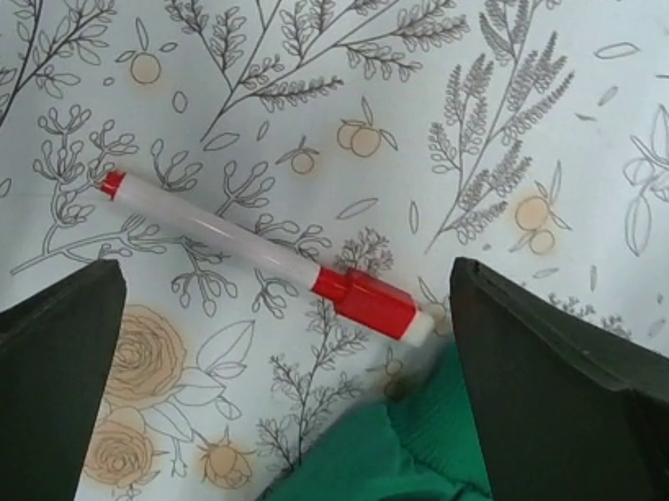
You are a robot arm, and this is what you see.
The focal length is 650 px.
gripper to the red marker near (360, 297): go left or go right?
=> right
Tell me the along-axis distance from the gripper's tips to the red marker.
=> about 2.2 centimetres
